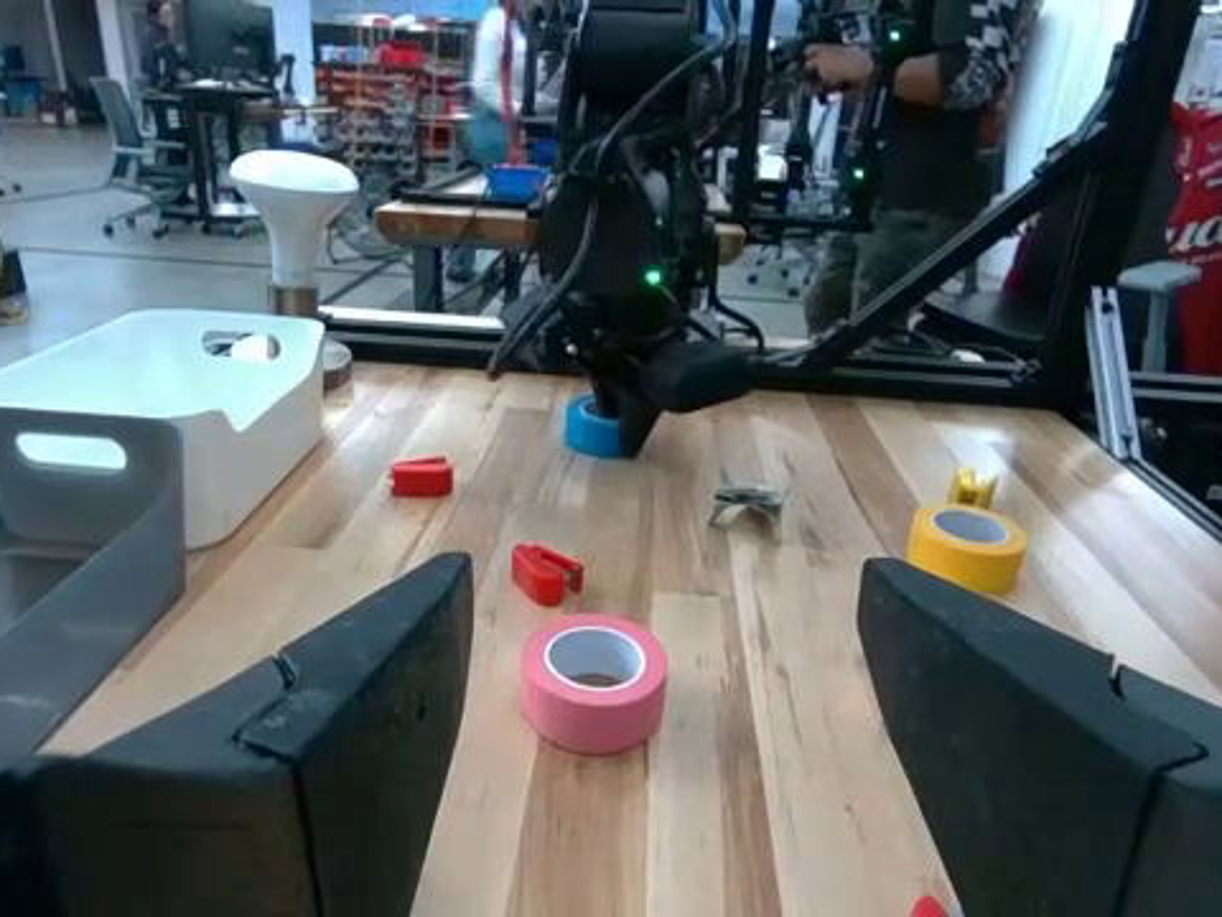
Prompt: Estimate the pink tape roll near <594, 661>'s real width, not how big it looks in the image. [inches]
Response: 2.2 in

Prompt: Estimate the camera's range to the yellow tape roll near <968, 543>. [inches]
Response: 17.4 in

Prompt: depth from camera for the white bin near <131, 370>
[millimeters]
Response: 535 mm

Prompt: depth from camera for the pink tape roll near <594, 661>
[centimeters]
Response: 34.7 cm

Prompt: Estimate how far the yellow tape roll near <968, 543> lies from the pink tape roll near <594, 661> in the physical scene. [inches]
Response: 8.9 in

